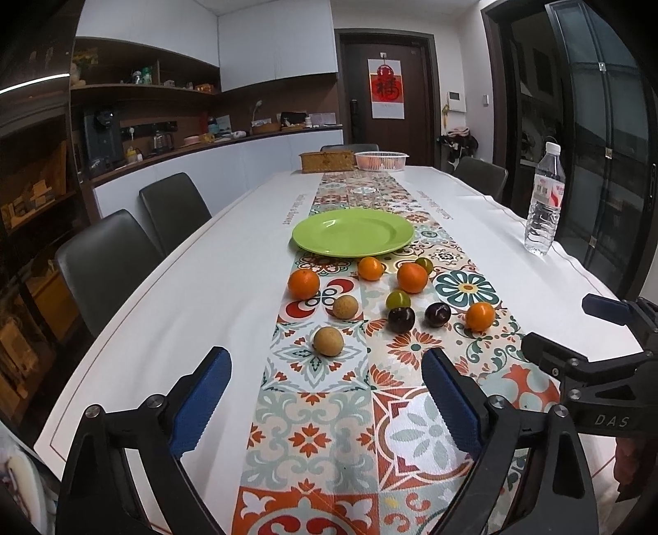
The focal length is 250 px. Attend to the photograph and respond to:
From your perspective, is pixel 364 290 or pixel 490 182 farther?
pixel 490 182

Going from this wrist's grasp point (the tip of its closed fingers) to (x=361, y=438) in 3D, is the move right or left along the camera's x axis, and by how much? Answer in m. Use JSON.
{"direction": "right", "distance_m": 0.026}

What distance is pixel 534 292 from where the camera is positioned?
0.28 m

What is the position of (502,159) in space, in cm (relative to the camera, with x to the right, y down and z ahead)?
(139.2, -95.0, 147.5)

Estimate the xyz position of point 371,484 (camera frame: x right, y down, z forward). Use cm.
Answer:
(3.1, 14.0, 12.8)

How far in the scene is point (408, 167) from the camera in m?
1.17

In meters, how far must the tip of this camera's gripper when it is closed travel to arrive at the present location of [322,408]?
0.09

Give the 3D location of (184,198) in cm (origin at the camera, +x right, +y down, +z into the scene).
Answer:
(-68.1, -38.8, 103.5)

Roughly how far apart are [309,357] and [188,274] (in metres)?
0.29

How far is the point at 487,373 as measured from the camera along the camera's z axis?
0.19 m

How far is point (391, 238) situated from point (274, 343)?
27.3 centimetres

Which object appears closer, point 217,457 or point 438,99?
point 217,457

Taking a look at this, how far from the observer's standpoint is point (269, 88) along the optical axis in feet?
5.77

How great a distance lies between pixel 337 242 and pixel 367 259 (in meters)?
0.11

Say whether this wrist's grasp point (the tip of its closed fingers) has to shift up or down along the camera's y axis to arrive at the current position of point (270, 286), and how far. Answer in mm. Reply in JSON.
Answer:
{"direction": "up", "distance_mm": 26}

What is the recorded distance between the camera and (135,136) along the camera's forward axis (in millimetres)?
1058

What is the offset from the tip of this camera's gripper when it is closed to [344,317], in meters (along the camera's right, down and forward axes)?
(0.020, 0.006, 0.139)

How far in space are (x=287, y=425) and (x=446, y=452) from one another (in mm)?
126

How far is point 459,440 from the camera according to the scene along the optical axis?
0.214 feet

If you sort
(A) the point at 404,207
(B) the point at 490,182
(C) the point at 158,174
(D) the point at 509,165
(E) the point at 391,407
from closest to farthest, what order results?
(E) the point at 391,407, (A) the point at 404,207, (B) the point at 490,182, (C) the point at 158,174, (D) the point at 509,165

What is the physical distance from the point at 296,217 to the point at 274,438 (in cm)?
49.8

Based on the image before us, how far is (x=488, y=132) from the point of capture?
1.50 metres

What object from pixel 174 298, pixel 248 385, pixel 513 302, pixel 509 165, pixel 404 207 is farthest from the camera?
pixel 509 165

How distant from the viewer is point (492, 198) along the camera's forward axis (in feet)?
2.17

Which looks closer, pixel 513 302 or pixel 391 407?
pixel 391 407

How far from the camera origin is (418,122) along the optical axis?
205.1cm

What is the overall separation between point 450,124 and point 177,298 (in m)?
2.57
